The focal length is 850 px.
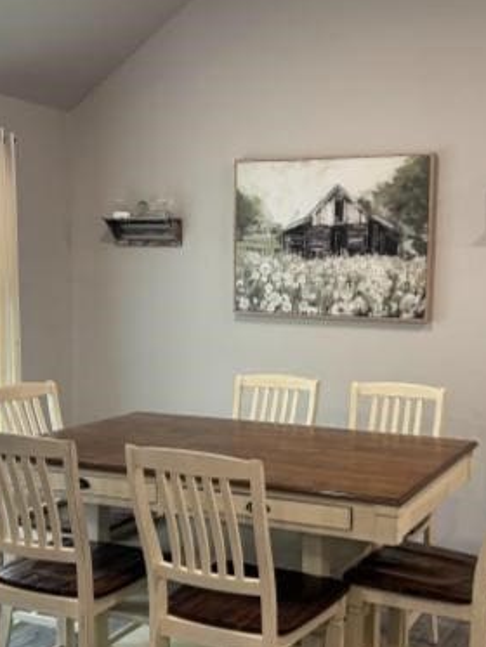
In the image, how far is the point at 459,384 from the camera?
3.73 meters

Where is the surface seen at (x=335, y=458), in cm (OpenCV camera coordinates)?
(30, 43, 268)

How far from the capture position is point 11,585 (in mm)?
2509

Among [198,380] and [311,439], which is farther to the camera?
[198,380]

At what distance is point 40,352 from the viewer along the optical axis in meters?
4.58

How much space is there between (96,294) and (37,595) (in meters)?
2.45

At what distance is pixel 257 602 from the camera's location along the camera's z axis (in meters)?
2.32

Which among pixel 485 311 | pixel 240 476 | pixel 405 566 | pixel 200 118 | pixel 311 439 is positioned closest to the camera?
pixel 240 476

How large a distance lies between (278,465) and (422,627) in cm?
135

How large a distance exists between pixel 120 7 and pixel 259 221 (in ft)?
3.96

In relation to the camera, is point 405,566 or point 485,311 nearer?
point 405,566

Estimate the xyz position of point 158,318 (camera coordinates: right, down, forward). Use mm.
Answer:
(-442, -27, 4504)

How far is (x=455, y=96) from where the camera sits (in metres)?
3.70

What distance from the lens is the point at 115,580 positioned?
8.22 feet

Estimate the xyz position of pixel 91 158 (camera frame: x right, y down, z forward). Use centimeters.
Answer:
(-82, -90, 467)

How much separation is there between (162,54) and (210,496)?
9.65ft

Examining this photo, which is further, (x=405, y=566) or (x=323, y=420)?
(x=323, y=420)

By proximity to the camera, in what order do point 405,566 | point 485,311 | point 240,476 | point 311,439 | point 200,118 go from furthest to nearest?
point 200,118 > point 485,311 > point 311,439 > point 405,566 > point 240,476

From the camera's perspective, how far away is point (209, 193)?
4331 millimetres

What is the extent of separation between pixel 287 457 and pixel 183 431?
597 mm

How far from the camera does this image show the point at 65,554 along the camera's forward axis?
7.75 feet

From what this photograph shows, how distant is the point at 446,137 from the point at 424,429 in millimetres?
1310

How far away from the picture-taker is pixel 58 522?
2367mm
